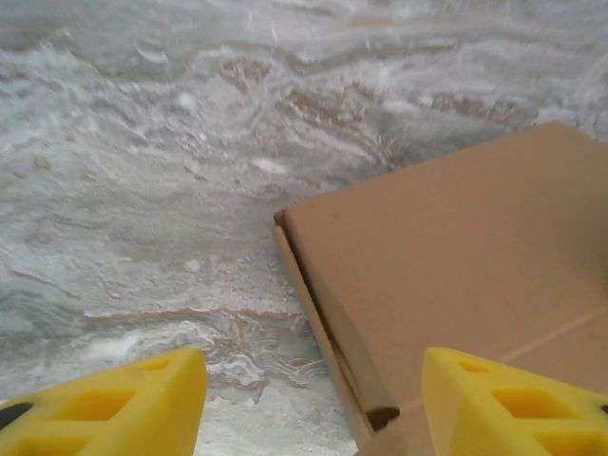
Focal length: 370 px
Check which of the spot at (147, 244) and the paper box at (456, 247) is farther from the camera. the spot at (147, 244)
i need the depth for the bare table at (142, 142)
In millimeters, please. roughly 345mm
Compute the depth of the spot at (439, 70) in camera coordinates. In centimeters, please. roughly 41.9cm
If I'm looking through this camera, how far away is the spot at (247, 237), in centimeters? roughly 31.8cm
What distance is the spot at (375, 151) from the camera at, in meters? roughly 0.367m
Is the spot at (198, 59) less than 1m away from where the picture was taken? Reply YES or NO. YES
